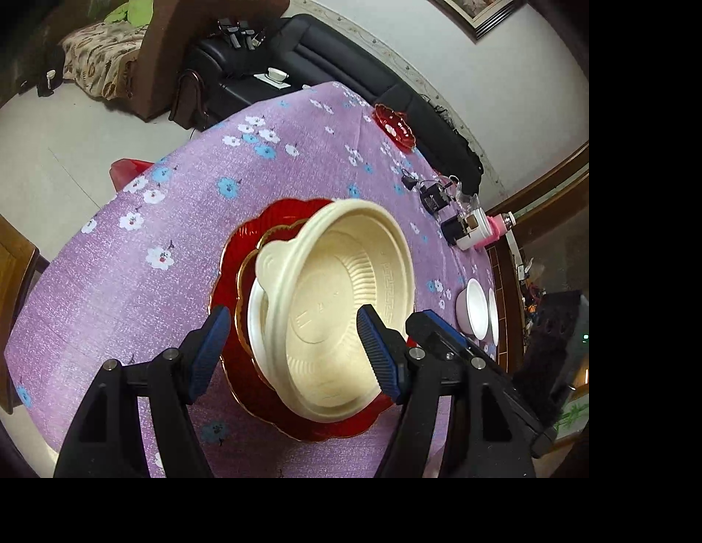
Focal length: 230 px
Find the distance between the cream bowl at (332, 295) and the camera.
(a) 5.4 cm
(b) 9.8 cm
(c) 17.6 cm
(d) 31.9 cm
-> c
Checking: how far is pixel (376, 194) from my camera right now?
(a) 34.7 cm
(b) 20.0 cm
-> a
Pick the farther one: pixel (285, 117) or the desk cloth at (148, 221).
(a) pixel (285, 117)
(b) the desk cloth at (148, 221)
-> a
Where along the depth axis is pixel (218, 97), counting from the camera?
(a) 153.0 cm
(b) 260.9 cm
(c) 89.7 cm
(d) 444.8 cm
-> c
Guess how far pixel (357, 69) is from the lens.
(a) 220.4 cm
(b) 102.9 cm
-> b
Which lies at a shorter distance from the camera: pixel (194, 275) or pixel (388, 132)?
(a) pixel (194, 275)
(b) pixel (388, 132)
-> a
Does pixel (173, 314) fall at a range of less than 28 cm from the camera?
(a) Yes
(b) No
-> a
